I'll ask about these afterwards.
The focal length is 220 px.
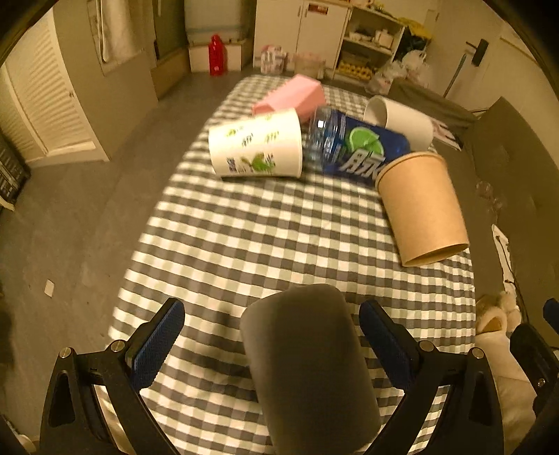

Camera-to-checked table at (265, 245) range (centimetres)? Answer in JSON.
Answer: {"estimate_cm": 18.7}
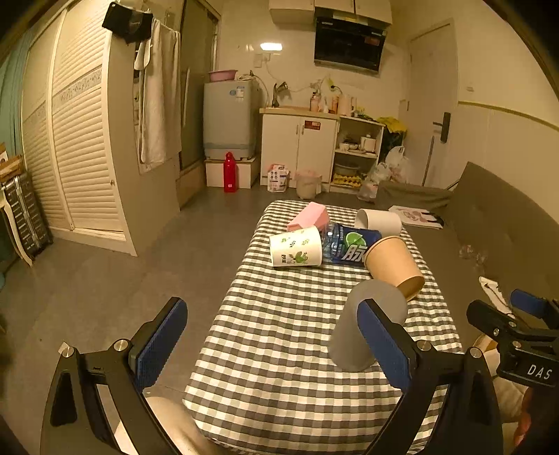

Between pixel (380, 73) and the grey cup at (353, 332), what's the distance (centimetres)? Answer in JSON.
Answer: {"estimate_cm": 268.5}
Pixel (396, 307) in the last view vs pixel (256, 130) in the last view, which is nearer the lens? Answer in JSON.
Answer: {"estimate": "pixel (396, 307) in the last view"}
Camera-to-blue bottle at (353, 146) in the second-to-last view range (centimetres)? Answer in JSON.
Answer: {"estimate_cm": 18.4}
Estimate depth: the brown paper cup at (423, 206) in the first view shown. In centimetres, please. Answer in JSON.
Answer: {"estimate_cm": 14.6}
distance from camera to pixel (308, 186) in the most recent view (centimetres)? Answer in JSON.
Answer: {"estimate_cm": 185.5}
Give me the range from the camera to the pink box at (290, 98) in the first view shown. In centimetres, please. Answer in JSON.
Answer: {"estimate_cm": 21.8}
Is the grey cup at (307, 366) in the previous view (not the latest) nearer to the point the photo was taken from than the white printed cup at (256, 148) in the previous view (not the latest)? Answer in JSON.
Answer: {"estimate": true}
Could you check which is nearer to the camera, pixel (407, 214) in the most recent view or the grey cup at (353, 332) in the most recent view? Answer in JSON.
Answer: {"estimate": "grey cup at (353, 332) in the most recent view"}
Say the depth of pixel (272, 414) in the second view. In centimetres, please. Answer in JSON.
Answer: {"estimate_cm": 17.0}
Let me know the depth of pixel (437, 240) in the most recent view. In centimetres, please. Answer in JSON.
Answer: {"estimate_cm": 86.5}
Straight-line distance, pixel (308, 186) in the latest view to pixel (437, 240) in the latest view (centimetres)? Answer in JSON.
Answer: {"estimate_cm": 122.0}
